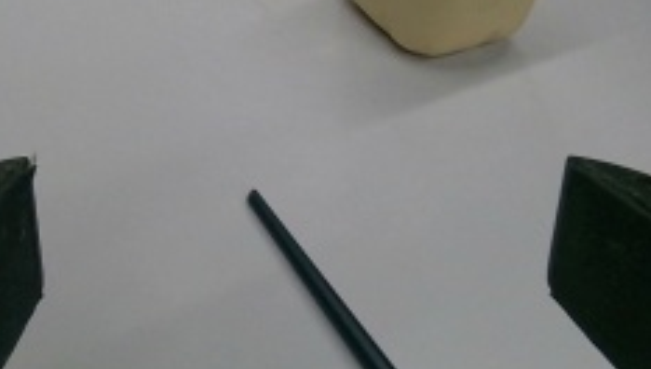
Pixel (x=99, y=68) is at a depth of 0.267 m.
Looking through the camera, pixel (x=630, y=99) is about 0.326 m away.
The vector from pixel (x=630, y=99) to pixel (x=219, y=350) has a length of 0.246 m.
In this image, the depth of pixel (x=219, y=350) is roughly 0.194 m.
